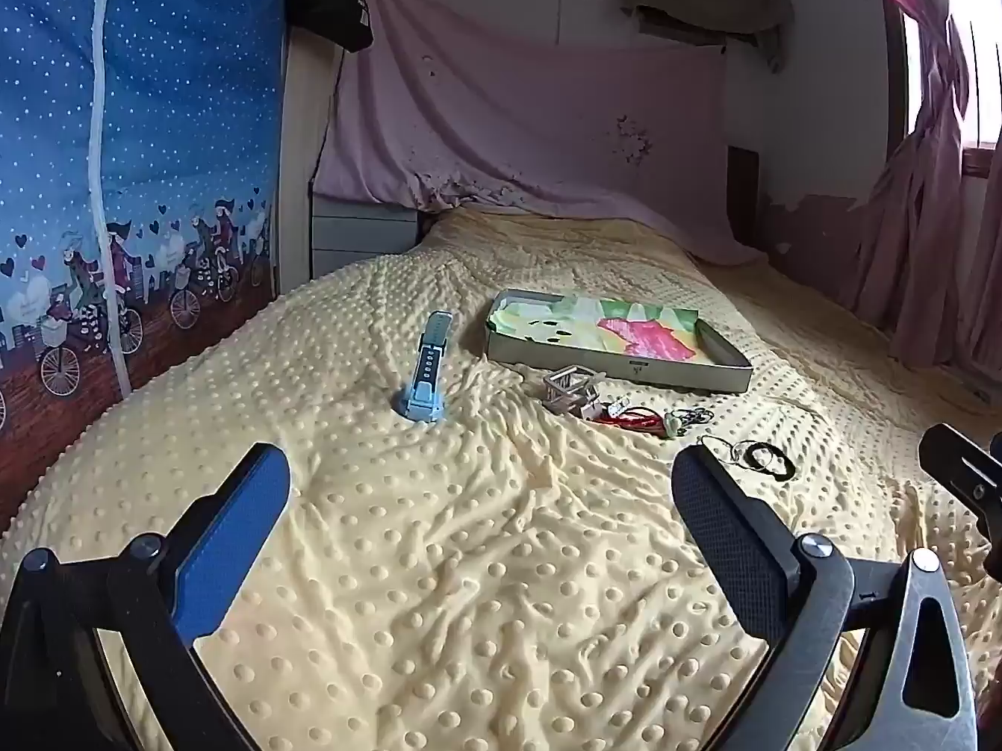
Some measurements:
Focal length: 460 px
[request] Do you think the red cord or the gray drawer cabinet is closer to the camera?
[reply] Looks like the red cord.
